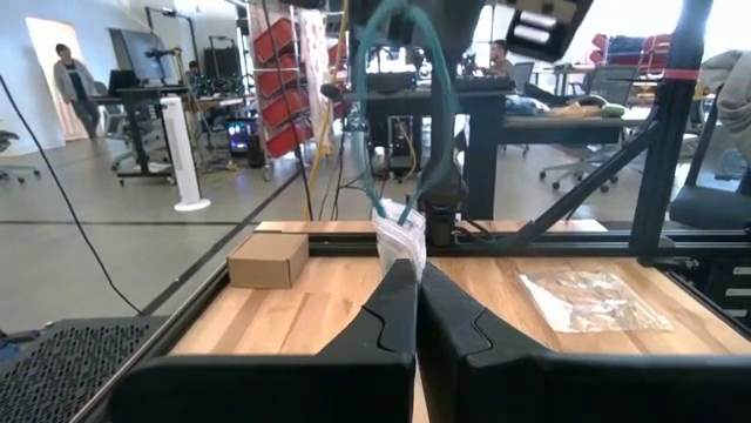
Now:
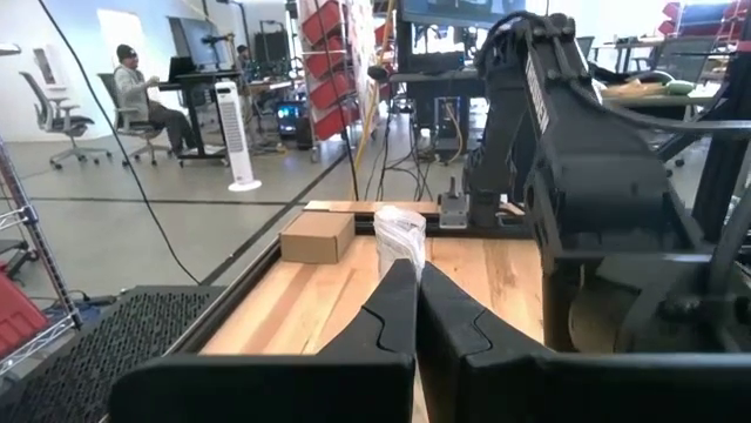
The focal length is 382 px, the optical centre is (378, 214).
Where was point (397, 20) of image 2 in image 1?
[350, 40]
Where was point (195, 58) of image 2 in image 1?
[138, 71]
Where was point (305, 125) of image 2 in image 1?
[257, 142]
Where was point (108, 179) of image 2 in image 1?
[35, 199]
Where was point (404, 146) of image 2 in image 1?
[358, 164]
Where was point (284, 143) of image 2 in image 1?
[235, 161]
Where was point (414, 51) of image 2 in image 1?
[367, 70]
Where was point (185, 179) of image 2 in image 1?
[125, 198]
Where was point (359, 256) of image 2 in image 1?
[313, 280]
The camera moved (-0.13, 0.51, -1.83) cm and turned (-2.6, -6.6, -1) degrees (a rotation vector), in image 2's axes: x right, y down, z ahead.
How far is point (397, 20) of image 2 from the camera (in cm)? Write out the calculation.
Match in image 1: (350, 40)
Lens distortion: small
With the camera's turn undone = (350, 40) rotated by (2.6, 6.6, 1) degrees = (397, 19)
Disparity in y = 19 - 20 = -1 px, too small to triangulate
Depth ≈ 101.1 cm
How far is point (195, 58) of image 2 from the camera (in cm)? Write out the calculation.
Match in image 1: (138, 71)
Lens distortion: small
With the camera's turn undone = (138, 71) rotated by (2.6, 6.6, 1) degrees = (194, 57)
Disparity in x = 194 - 195 = -1 px, too small to triangulate
Depth ≈ 377.6 cm
